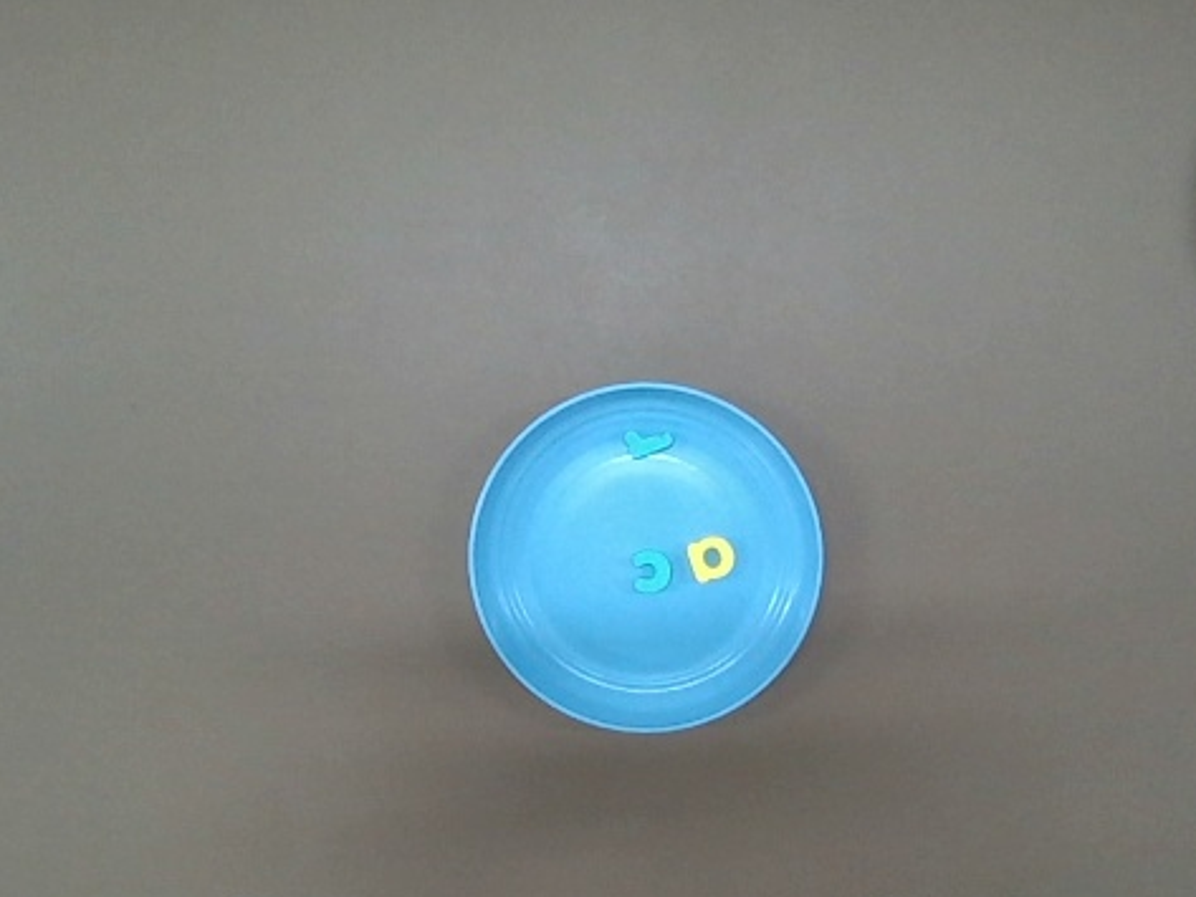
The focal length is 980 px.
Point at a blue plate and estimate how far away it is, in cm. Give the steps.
Pixel: (646, 539)
Endpoints: (469, 558), (823, 558)
Apparent size = 823 - 469 = 354 px
Actual size: about 19.8 cm
Distance from the camera = focal length * actual size / apparent size = 980 * 19.8 / 354 = 54.8 cm
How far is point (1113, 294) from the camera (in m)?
0.546
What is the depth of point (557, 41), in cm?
52.9
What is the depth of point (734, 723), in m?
0.584
